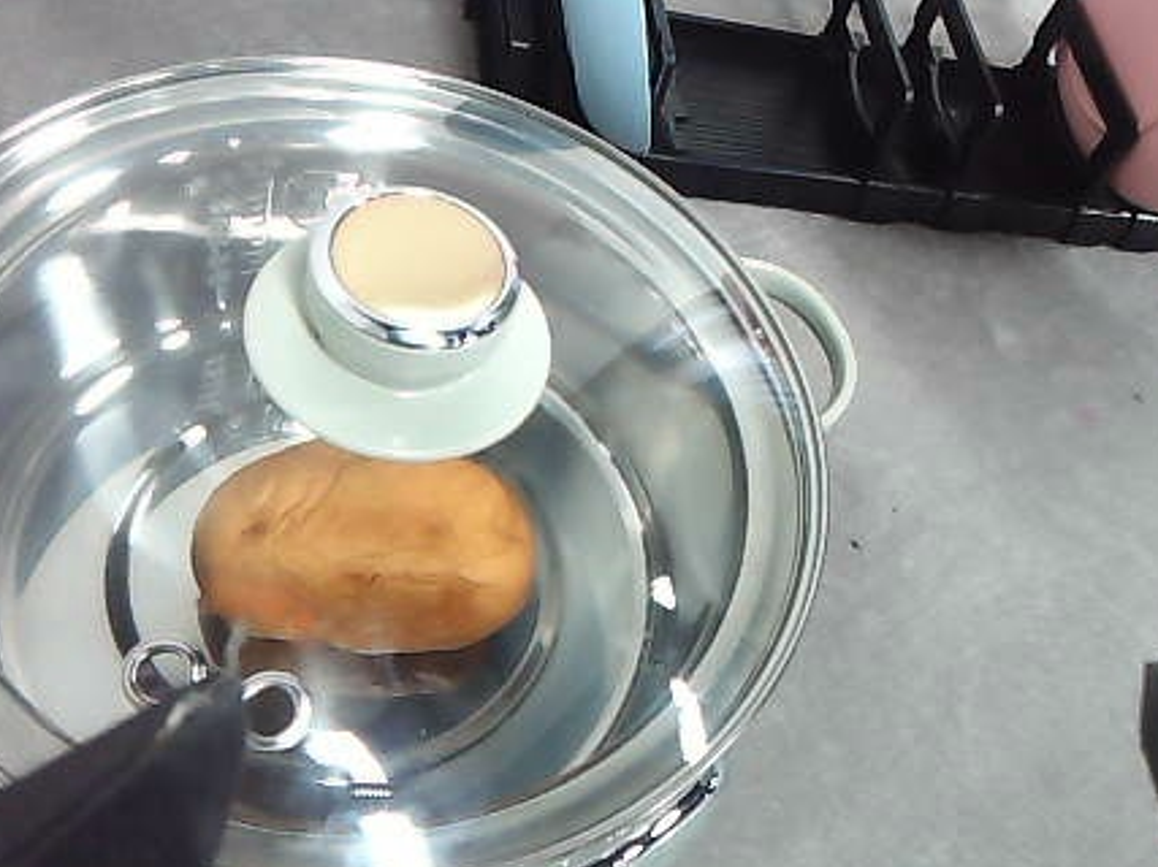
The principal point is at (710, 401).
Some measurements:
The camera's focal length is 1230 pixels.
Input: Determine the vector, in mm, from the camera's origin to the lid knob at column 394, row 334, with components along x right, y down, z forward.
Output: (-69, -15, 268)
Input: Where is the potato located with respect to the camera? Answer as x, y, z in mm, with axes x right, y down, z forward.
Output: (-99, 41, 336)
